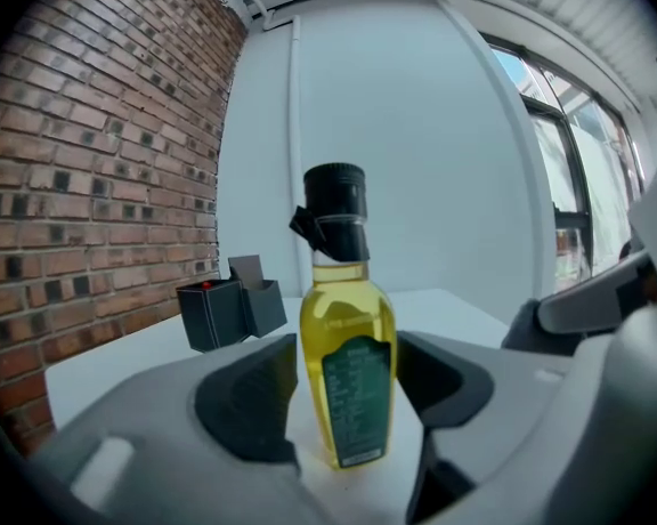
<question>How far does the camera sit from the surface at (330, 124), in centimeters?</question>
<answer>50.6</answer>
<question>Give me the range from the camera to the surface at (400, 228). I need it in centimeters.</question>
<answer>49.9</answer>
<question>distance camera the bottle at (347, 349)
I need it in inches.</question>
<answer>2.9</answer>
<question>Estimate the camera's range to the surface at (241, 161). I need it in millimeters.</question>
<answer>598</answer>
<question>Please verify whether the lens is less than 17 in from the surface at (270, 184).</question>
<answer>nope</answer>
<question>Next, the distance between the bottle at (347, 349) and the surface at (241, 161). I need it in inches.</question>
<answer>30.9</answer>
